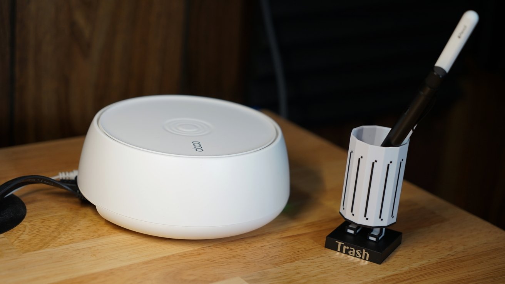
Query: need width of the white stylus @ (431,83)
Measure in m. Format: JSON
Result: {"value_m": 0.010}
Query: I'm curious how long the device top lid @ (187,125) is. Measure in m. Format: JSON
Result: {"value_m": 0.134}
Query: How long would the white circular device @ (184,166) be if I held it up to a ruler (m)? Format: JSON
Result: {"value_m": 0.144}
